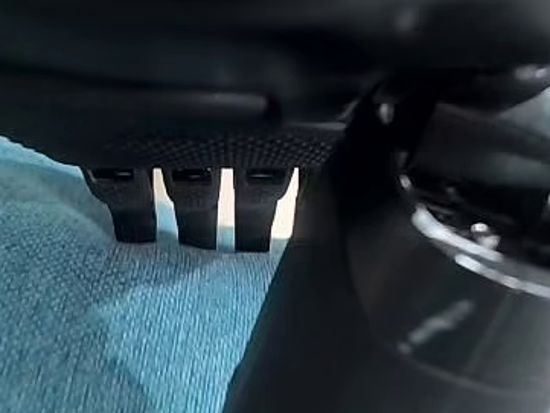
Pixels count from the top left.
Quick one: the spot at (150,217) nearer the lens than the spot at (297,252)? Yes or no? no
the depth at the spot at (134,176)? 10.5 cm
I need to know which is nearer the camera, the spot at (537,387) or the spot at (142,208). the spot at (537,387)
Tell me the distance between the camera and the spot at (530,223). 6.7 cm
Along the viewing direction, how far away is the spot at (189,273)? 12.5 cm
